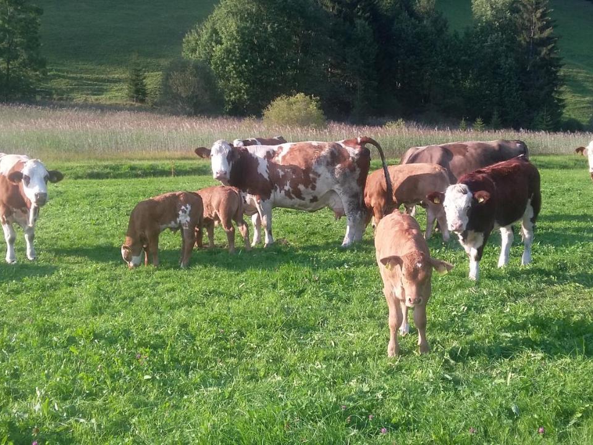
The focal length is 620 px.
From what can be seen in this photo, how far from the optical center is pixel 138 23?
3013 inches

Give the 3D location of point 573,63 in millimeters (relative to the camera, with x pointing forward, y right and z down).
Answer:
(80231, 35226, -20244)

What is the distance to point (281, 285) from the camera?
8.83 meters

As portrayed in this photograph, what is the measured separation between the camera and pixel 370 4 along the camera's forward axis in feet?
200

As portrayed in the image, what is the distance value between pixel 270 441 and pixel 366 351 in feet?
6.54

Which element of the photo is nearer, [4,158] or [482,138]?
[4,158]

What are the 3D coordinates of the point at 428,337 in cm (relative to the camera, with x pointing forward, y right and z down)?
(676, 143, 124)

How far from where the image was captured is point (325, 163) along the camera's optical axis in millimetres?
12283

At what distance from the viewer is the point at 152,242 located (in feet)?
34.2

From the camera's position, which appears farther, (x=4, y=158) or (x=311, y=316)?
(x=4, y=158)

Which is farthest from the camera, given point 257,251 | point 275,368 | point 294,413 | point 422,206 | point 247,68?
point 247,68

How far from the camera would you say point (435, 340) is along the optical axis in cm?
664

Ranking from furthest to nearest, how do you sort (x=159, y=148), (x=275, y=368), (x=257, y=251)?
(x=159, y=148)
(x=257, y=251)
(x=275, y=368)

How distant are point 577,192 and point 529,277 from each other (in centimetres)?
1158

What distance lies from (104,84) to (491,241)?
52.1 metres

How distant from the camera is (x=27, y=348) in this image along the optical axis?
257 inches

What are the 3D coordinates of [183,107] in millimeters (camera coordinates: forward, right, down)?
(50168, -9209, -9354)

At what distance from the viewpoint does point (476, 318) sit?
7.33 meters

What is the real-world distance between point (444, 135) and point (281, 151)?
22684 mm

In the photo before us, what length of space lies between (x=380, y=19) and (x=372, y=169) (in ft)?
141

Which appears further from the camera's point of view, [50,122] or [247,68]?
[247,68]

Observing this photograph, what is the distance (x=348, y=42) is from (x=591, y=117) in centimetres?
2456

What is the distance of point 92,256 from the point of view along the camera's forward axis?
11.1 m
